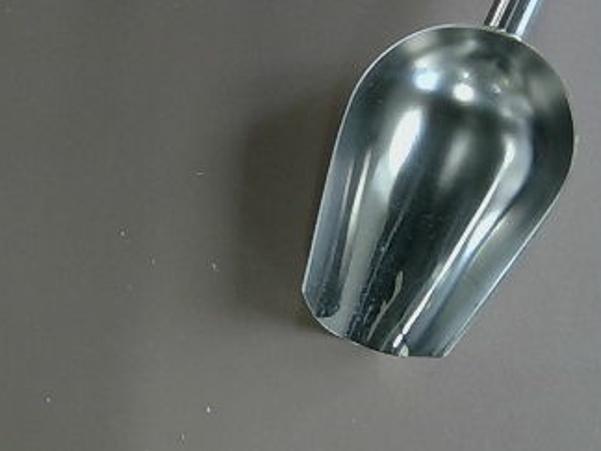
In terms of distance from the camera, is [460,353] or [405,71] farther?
[460,353]

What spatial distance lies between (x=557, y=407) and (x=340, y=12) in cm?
20.6

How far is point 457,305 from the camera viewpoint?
0.371 meters

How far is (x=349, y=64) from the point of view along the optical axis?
1.280ft

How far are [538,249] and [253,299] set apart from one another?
13.3 centimetres

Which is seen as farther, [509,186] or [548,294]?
[548,294]

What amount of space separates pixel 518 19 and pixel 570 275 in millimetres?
123

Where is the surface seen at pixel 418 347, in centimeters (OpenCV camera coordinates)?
(5.1, 5.3, 37.4)

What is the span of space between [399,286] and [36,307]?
161mm

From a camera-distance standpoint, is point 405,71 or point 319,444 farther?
point 319,444

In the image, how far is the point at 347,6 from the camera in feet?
1.281

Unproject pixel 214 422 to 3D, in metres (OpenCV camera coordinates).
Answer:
(-0.038, 0.088, 0.386)

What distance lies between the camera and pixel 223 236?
0.387 meters

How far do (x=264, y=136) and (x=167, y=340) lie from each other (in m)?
0.101

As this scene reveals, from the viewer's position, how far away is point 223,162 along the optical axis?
1.269 feet

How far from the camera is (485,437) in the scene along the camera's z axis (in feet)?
1.293

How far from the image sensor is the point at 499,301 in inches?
15.54

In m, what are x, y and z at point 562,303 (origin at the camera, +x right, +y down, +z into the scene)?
(0.121, 0.036, 0.397)

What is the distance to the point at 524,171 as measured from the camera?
36.6 cm

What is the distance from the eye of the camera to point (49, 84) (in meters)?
0.382

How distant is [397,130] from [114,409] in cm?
17.5
